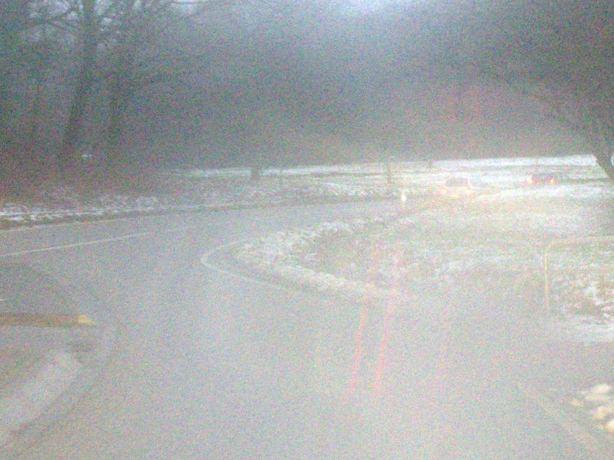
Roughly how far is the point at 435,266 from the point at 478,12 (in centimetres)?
1929

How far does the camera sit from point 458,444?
35.0 ft

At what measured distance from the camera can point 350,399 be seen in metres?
13.0

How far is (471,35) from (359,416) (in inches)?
1463

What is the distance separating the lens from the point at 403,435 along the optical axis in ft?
36.1

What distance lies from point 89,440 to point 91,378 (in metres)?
3.12

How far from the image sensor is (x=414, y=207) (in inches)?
2732

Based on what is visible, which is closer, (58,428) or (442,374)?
(58,428)

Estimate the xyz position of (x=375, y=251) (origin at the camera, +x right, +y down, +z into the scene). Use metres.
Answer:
(1.39, 0.43, 35.30)

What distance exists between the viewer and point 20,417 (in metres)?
10.6

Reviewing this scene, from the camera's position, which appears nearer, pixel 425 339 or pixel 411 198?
pixel 425 339

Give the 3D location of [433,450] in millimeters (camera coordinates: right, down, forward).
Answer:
(761, 1311, 10449)

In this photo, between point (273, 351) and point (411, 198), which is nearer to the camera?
point (273, 351)

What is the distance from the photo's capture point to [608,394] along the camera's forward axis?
12849 mm

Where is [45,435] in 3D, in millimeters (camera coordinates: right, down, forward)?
(-1575, 1233, 10515)

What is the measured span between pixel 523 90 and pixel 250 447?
40.2 meters

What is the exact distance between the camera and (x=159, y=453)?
1000 centimetres

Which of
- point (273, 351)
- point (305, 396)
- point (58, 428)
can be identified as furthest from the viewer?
point (273, 351)

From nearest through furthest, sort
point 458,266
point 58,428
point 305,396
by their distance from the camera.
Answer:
1. point 58,428
2. point 305,396
3. point 458,266

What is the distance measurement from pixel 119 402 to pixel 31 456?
2466 mm

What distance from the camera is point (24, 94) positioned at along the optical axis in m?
75.2

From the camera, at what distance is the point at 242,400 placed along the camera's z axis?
41.1 ft

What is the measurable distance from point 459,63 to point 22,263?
77.4ft
